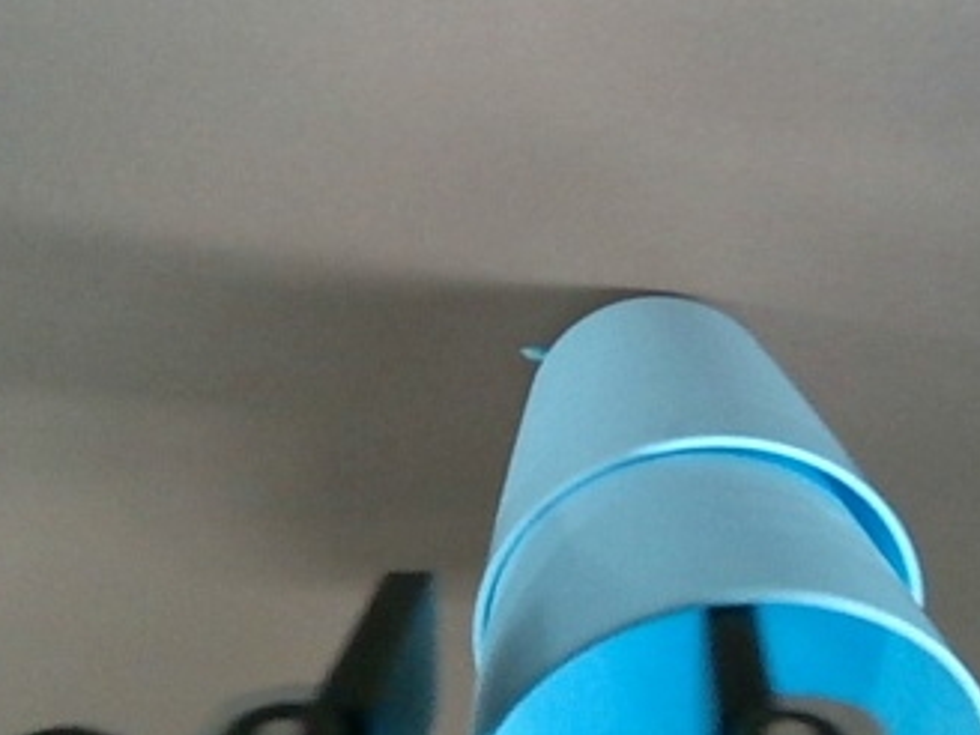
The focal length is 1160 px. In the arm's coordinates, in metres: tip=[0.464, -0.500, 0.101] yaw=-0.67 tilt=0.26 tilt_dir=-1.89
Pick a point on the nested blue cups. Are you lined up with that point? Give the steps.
Nested blue cups: pixel (685, 637)
Spot straight below the gripper: (564, 683)
Offset right in the picture ≈ 0.016 m
Offset up in the picture ≈ 0.013 m
Picture right, in the arm's axes = (cos(yaw), sin(yaw)) = (cos(-0.67), sin(-0.67)) = (0.784, -0.621)
Picture up, in the arm's axes = (-sin(yaw), cos(yaw)) = (0.621, 0.784)
Move = offset right * picture right + offset up * picture up = 0.016 * (0.784, -0.621) + 0.013 * (0.621, 0.784) = (0.021, 0.000) m
Target = tip + move = (0.464, -0.500) + (0.021, 0.000) = (0.485, -0.500) m
Length of the move = sqrt(0.021^2 + 0.000^2) = 0.021 m
Lined up (within 0.02 m)? 0.021 >= 0.02, so no
